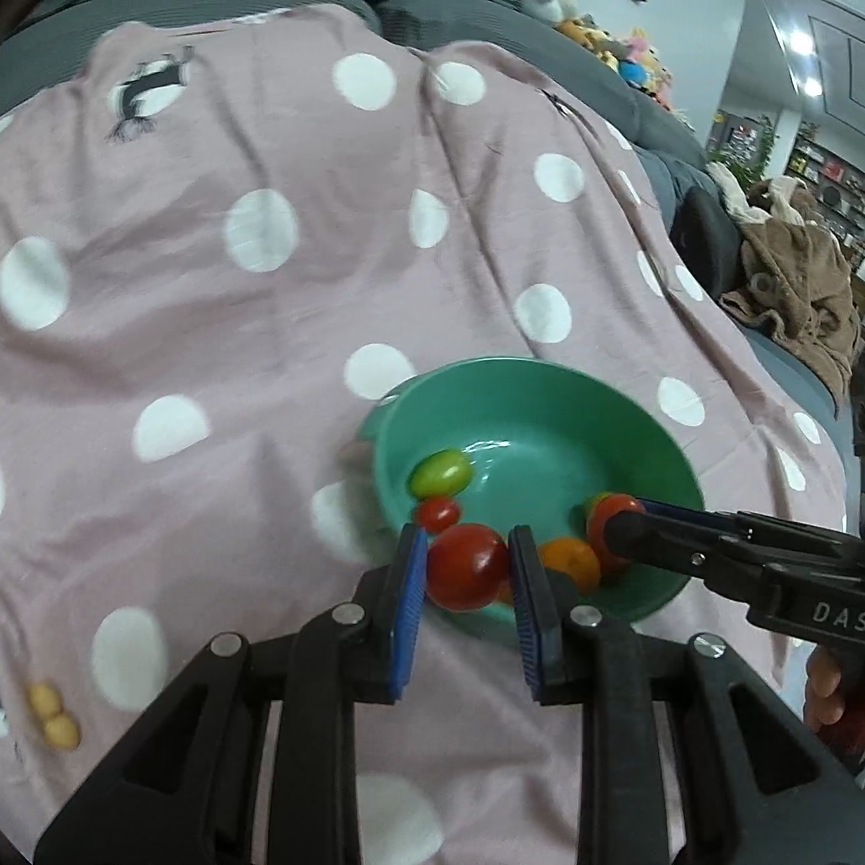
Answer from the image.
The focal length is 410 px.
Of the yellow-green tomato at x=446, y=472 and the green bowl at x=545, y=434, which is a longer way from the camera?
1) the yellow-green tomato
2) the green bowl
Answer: 2) the green bowl
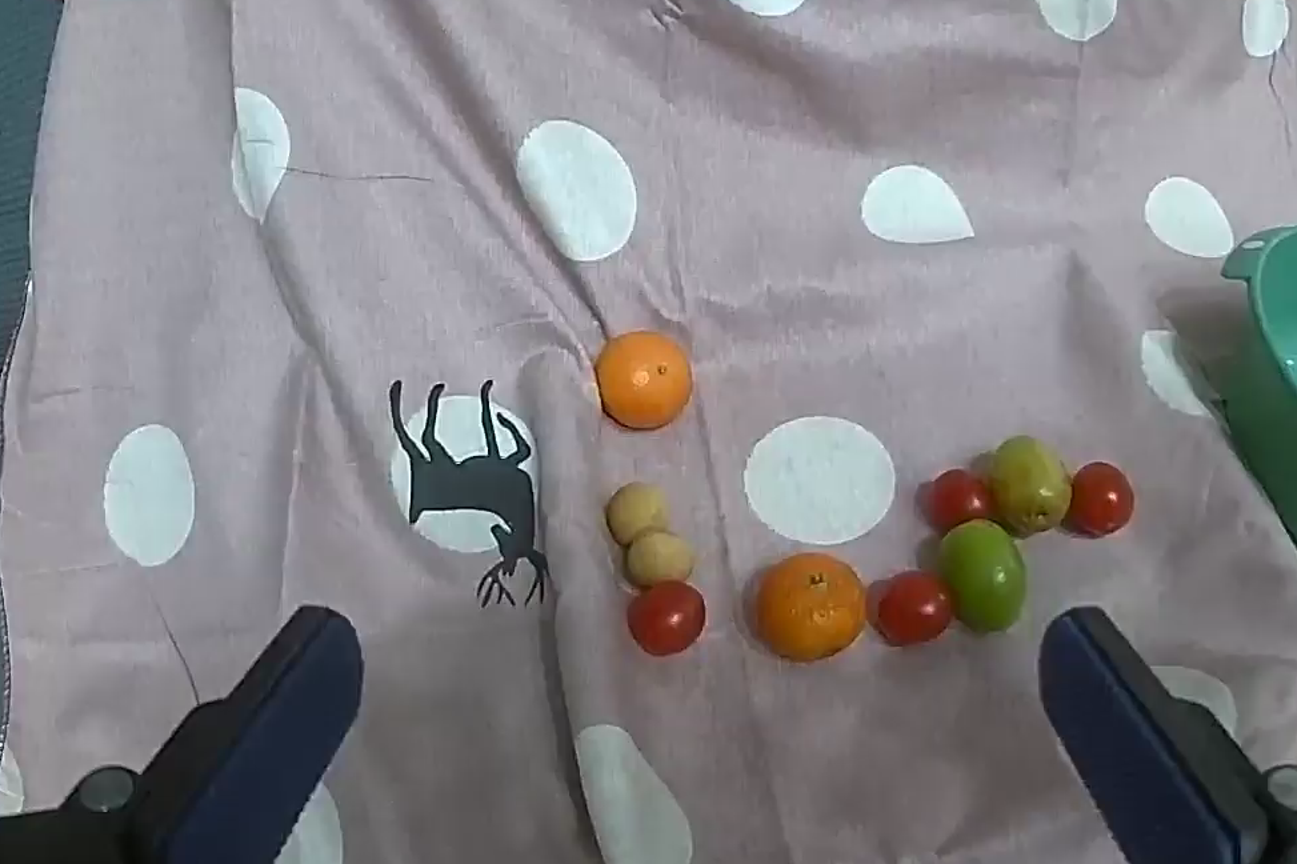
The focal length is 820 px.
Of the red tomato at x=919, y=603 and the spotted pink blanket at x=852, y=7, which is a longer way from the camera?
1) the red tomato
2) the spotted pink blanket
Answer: 2) the spotted pink blanket
